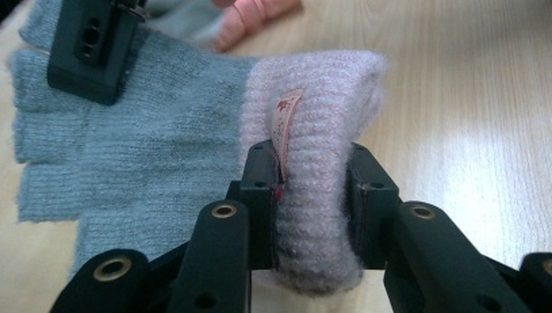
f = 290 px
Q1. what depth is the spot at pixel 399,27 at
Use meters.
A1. 0.236m

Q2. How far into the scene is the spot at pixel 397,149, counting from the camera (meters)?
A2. 0.188m

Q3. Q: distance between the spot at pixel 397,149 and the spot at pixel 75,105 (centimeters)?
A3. 19.1cm

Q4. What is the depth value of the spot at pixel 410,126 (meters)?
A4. 0.193m

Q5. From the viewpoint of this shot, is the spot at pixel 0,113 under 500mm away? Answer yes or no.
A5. yes

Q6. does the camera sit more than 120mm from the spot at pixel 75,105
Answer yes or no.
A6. yes

